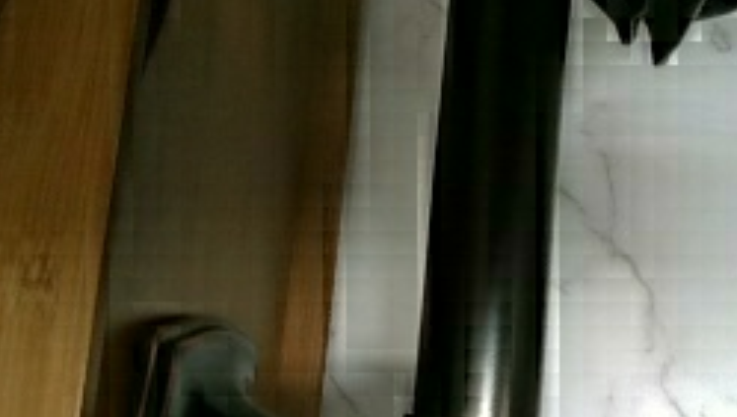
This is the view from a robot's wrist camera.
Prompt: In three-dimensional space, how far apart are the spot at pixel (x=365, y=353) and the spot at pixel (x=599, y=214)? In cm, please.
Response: About 6.8 centimetres, straight-line.

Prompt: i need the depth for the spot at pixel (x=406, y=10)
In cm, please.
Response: Around 24.0 centimetres.

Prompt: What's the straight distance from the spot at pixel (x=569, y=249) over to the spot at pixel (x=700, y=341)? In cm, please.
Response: roughly 3.9 centimetres

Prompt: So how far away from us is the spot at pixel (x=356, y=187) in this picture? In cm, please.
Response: Estimated at 23.6 centimetres.

